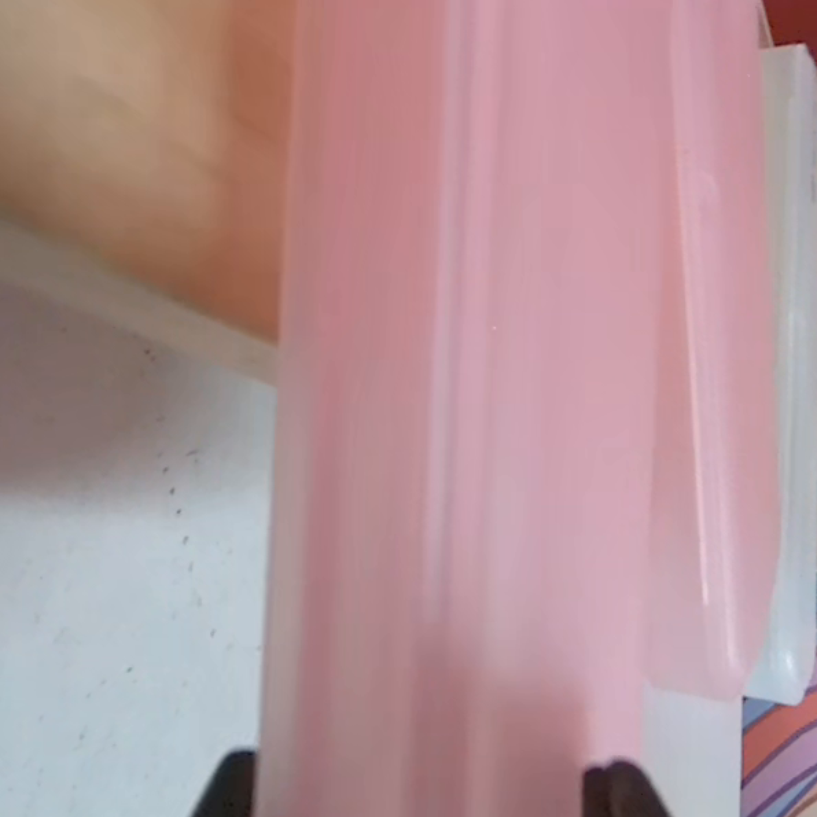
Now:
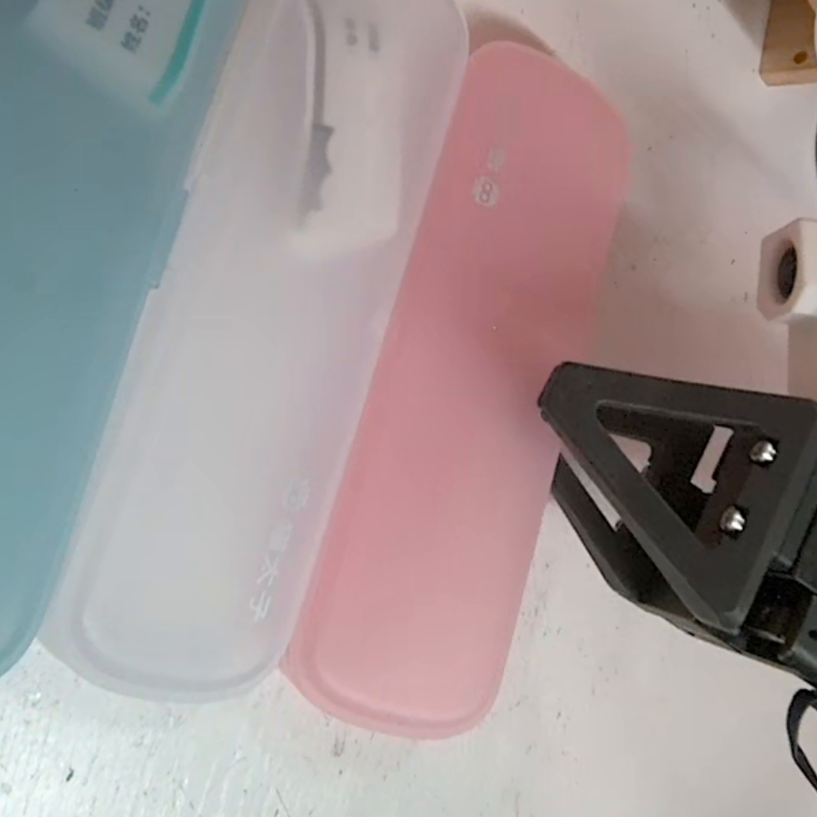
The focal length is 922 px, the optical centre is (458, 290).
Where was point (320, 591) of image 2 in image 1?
out of view
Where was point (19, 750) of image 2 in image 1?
out of view
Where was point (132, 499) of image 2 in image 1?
out of view
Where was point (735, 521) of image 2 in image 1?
out of view
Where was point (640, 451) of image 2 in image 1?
out of view
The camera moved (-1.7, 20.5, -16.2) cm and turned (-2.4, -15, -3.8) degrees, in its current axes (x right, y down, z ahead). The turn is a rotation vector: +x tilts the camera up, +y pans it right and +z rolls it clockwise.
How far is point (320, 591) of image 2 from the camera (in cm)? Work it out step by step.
Match in image 1: out of view, so can't triangulate
Estimated depth: about 28.7 cm
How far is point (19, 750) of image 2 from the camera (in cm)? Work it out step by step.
Match in image 1: out of view, so can't triangulate
Estimated depth: about 22.4 cm
